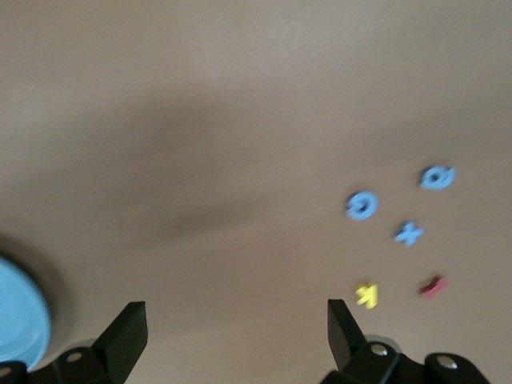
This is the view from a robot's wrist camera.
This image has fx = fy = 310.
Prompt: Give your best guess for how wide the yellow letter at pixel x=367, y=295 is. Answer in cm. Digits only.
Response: 2.5

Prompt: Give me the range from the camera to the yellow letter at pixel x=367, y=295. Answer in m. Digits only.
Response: 0.386

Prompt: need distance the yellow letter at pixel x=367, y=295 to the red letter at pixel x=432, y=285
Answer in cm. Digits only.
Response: 8.7

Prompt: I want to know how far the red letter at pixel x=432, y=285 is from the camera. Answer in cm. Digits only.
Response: 39.3

